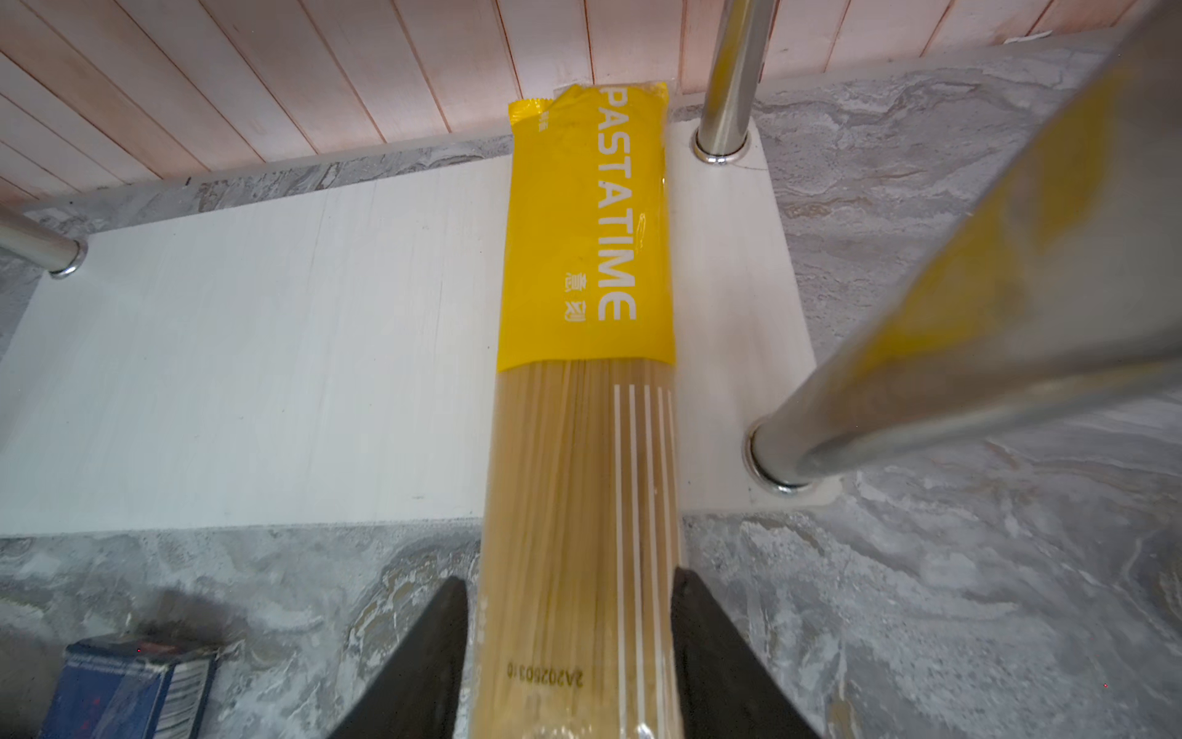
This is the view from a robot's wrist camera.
How wide does the hand have to open to take the yellow PASTATIME bag at column 588, row 294? Reply in plain English.
Roughly 7.6 cm.
what depth is the chrome post at column 720, row 137 at
Reply in plain English.
Depth: 21.2 cm.
How far away does the yellow PASTATIME bag at column 588, row 294 sit from the point where this was shot? Reply in plain English.
That's 17.9 cm.
